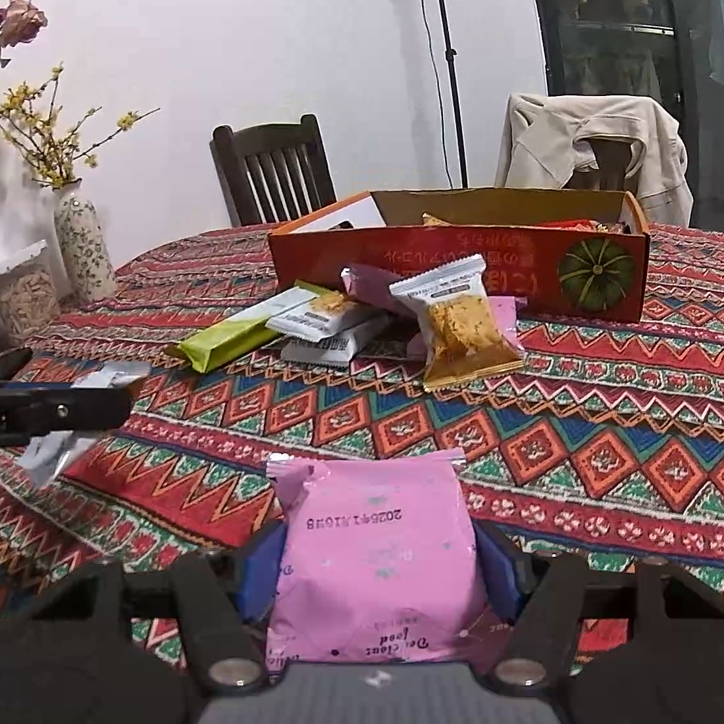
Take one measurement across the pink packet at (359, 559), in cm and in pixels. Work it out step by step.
True size: about 4.8 cm
Opposite edges: (281, 562), (476, 556)
Size in the image = sqrt((476 - 281)^2 + (562 - 556)^2) = 195 px
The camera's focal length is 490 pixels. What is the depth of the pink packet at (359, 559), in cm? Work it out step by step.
Depth = focal length * true size / size in the image = 490 * 4.8 / 195 = 12.1 cm
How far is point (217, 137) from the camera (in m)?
0.916
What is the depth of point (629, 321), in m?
0.337
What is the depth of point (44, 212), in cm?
62.4
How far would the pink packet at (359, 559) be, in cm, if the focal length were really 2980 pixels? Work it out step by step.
Depth = focal length * true size / size in the image = 2980 * 4.8 / 195 = 73.4 cm
